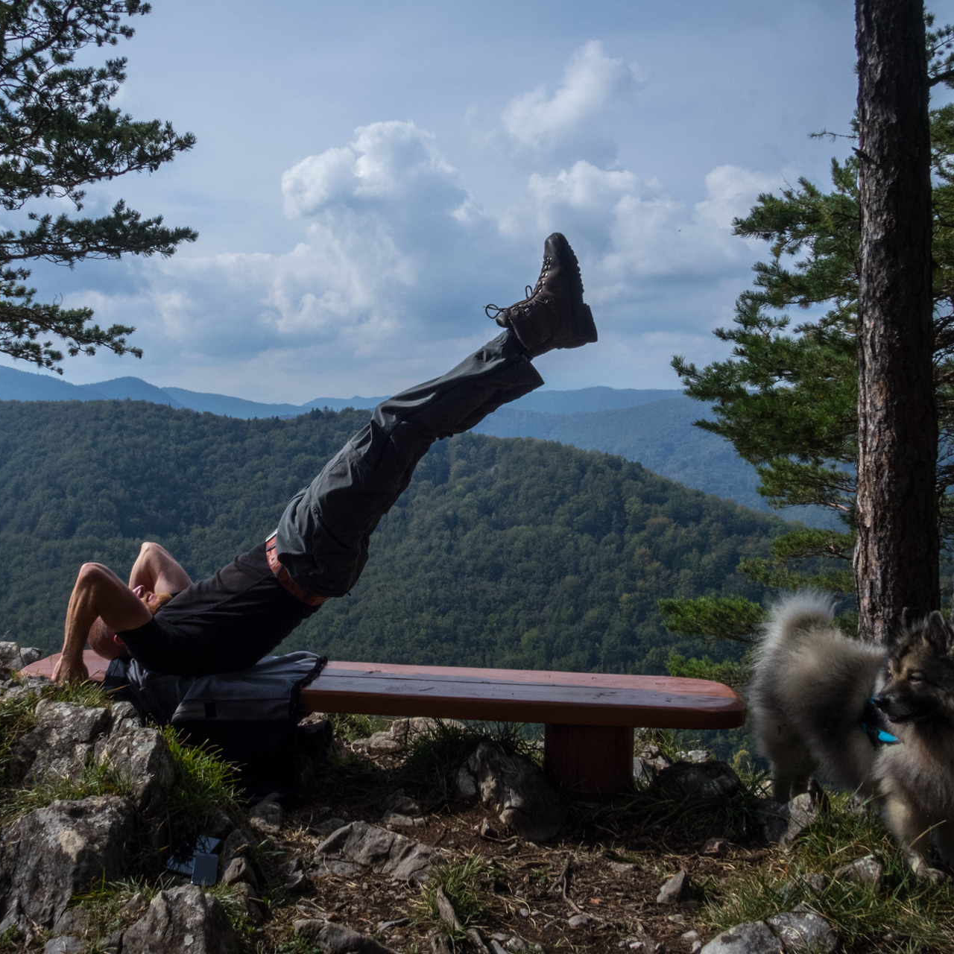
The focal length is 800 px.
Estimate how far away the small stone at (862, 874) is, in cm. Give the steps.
Edges: (835, 873), (883, 873)
True size: about 15.8 cm
Size in the image = 883 - 835 = 48 px
Depth = focal length * true size / size in the image = 800 * 15.8 / 48 = 263.3 cm
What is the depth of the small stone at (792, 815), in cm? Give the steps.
Edges: (758, 812), (819, 812)
True size: about 23.4 cm
Size in the image = 819 - 758 = 61 px
Depth = focal length * true size / size in the image = 800 * 23.4 / 61 = 306.9 cm
